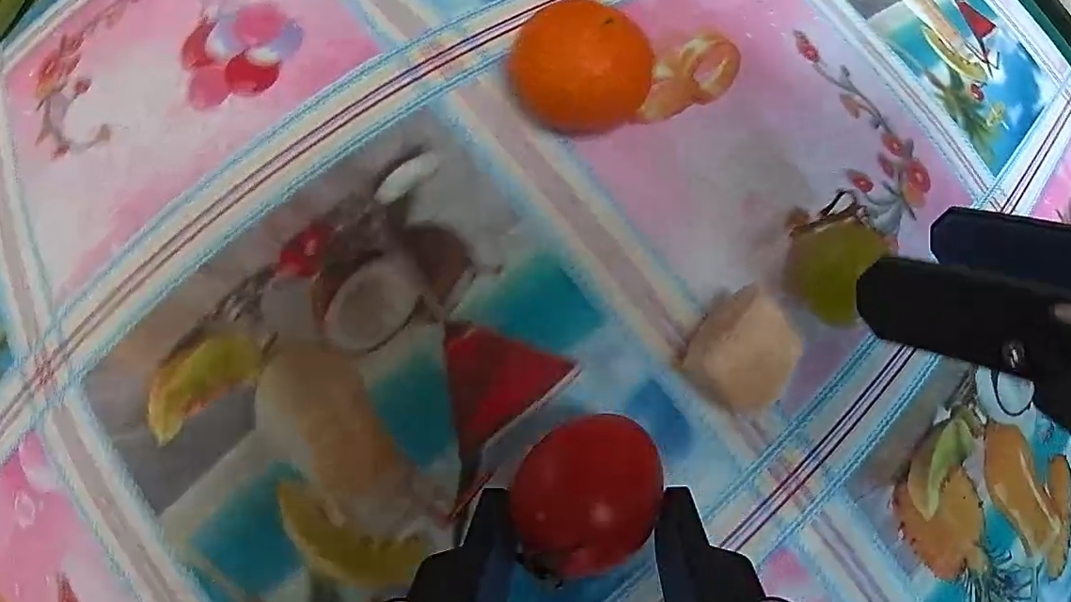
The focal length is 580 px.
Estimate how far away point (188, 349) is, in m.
0.12
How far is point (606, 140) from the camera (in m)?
0.15
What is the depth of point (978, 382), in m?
0.16
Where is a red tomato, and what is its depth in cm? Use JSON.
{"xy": [587, 493], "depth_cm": 10.4}
